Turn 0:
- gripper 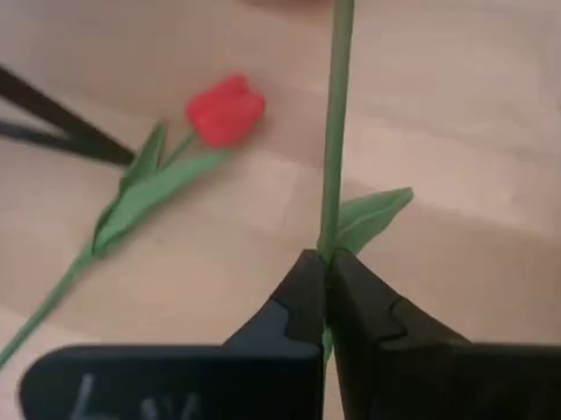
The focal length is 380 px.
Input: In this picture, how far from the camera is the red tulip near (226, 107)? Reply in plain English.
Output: In this image, the depth of the red tulip near (226, 107) is roughly 21.7 cm.
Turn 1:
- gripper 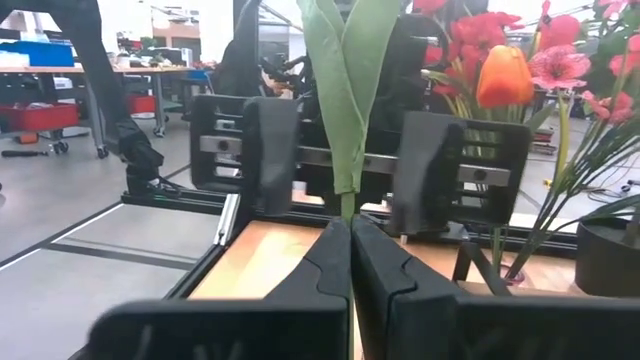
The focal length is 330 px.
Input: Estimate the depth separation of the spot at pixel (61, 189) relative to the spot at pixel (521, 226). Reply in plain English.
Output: Seen from the camera, the spot at pixel (61, 189) lies further off than the spot at pixel (521, 226) by about 203.0 cm.
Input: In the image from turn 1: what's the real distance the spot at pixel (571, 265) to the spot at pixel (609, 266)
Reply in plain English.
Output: The straight-line distance between the spot at pixel (571, 265) and the spot at pixel (609, 266) is 10.7 cm.
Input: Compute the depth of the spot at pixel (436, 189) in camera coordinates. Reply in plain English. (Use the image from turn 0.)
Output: Seen from the camera, the spot at pixel (436, 189) lies at a depth of 22.9 cm.
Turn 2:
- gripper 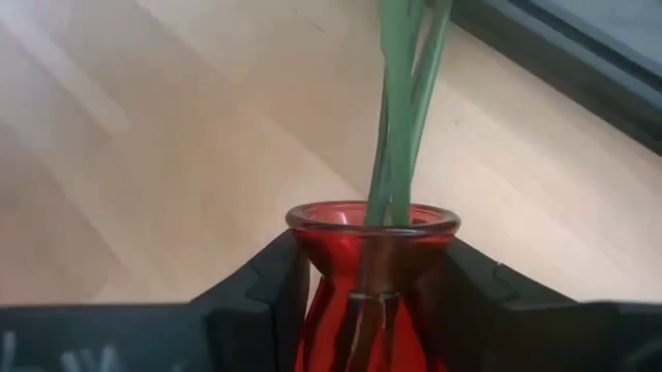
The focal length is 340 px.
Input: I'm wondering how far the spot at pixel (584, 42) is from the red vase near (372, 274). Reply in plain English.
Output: Taking depth into account, the red vase near (372, 274) and the spot at pixel (584, 42) are 13.7 cm apart.
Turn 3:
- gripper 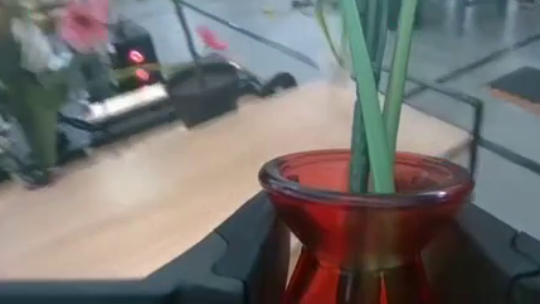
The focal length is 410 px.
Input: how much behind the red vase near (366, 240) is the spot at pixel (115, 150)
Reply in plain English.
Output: In this image, the spot at pixel (115, 150) is behind the red vase near (366, 240) by roughly 62.2 cm.
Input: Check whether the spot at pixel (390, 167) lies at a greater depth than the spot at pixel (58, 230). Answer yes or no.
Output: No.
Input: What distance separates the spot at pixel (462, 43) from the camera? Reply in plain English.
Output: From the lens, the spot at pixel (462, 43) is about 298.3 cm away.
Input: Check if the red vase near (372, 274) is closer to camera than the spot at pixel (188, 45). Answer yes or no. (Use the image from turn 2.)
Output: Yes.
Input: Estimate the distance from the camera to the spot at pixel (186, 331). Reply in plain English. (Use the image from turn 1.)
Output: The image puts the spot at pixel (186, 331) at a depth of 3.4 cm.
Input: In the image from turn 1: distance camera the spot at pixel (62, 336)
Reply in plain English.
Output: The depth at the spot at pixel (62, 336) is 127.6 cm.
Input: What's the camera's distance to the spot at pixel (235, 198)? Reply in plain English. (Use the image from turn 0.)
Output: Looking through the camera, the spot at pixel (235, 198) is about 23.9 cm away.
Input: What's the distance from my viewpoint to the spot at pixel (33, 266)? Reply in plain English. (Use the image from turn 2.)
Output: The spot at pixel (33, 266) lies at roughly 14.1 cm from the camera.
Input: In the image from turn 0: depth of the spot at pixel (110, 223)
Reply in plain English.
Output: The spot at pixel (110, 223) appears at a camera distance of 23.7 cm.
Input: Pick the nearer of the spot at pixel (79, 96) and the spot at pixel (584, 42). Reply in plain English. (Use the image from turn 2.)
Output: Between the spot at pixel (79, 96) and the spot at pixel (584, 42), the one that comes first in depth is the spot at pixel (584, 42).
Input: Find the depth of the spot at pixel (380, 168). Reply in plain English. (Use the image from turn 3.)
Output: Measured from the camera, the spot at pixel (380, 168) is 9.1 cm away.
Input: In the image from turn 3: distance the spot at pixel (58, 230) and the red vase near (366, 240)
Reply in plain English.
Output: The straight-line distance between the spot at pixel (58, 230) and the red vase near (366, 240) is 29.1 cm.
